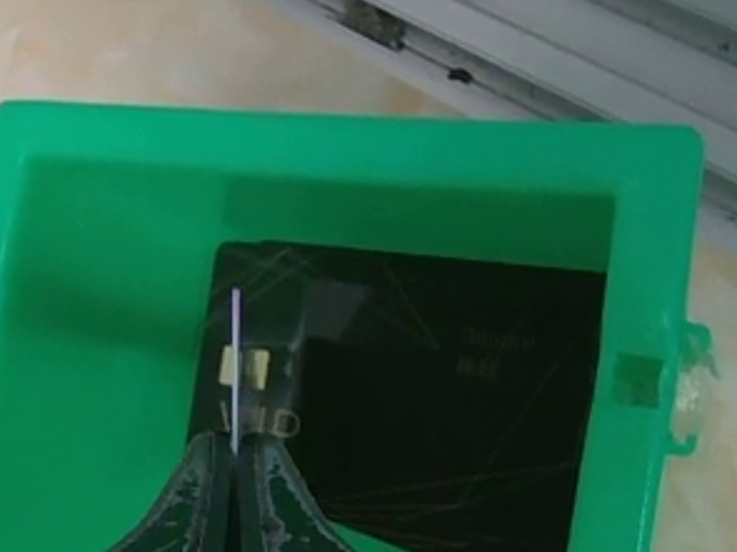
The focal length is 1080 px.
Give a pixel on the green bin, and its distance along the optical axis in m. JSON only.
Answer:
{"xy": [46, 353], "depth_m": 0.195}

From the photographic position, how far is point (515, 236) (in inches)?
7.51

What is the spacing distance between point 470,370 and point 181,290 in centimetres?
6.4

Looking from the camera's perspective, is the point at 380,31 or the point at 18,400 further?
the point at 380,31

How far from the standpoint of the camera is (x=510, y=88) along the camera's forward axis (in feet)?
0.890

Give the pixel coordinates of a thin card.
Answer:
(236,358)

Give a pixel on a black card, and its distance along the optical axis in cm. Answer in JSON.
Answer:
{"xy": [458, 413], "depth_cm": 21.9}

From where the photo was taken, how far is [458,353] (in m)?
0.221

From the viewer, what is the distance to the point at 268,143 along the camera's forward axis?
0.171 metres

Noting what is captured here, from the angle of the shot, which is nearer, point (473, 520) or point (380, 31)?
point (473, 520)

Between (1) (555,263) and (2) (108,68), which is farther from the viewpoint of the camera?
(2) (108,68)

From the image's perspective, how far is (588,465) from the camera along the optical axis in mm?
146

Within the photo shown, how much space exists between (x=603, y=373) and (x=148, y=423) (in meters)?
0.113

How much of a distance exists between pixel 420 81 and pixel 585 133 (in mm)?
112

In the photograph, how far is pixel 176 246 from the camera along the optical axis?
0.224 meters

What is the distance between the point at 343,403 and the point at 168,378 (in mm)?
38

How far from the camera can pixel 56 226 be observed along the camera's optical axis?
0.192 m

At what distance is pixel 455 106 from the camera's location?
26.1 cm

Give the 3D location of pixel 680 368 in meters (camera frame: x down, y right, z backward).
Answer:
(0.012, 0.041, -0.147)

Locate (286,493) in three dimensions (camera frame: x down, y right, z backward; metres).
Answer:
(0.024, -0.009, -0.118)
